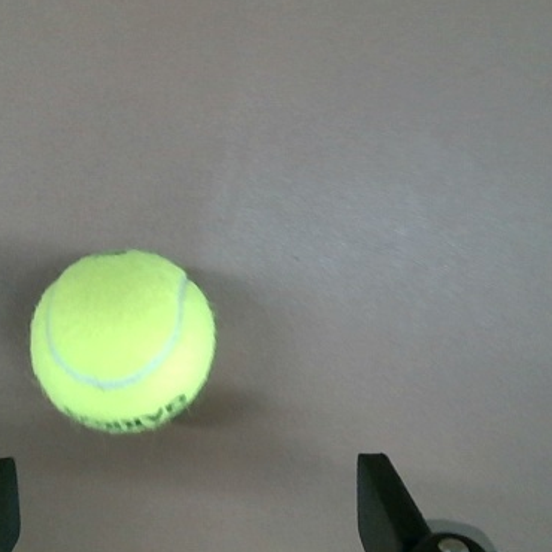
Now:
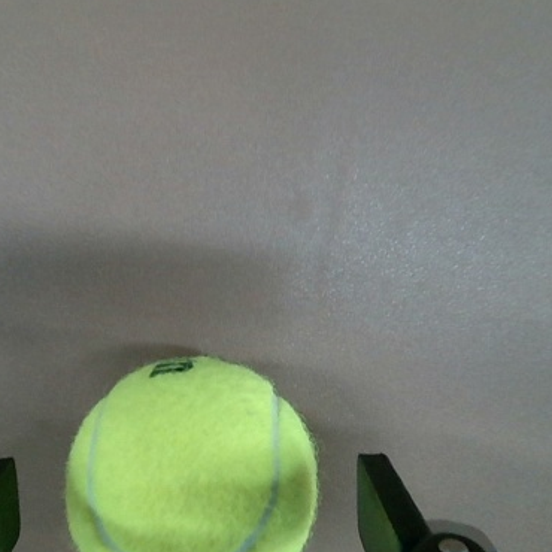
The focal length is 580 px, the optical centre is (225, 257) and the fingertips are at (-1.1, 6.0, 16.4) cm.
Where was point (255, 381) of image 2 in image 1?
[169, 264]
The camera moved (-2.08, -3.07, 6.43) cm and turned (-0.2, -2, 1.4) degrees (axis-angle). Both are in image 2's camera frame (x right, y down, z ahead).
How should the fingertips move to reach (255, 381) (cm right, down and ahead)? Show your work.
Same point in image 1: (169, 264)
Lens distortion: small
Corrected for the turn = (169, 264) rotated by (0.2, 2, -1.4) degrees = (190, 263)
Parallax in y = 263 - 381 = -118 px
Pixels from centre = 263 - 257 = 6 px
Depth = (focal length · move down - pixels from centre · move ahead) / parallax = (580 · (-3.07) - 6 · 6.43) / (-118) = (-1780.6 - 38.58) / (-118) = -1819.18 / (-118) = 15.4 cm
Right of the camera = (x - centre x) · depth / focal length = (255 - 225) · 15.4 / 580 = 0.8 cm
Down from the camera = (y - centre y) · depth / focal length = (381 - 257) · 15.4 / 580 = 3.3 cm
Offset = (right, down, depth) - fingertips = (0.8, 3.3, 15.4) - (-1.1, 6.0, 16.4) = (1.9, -2.7, -1.0) cm
Between the fingers? no
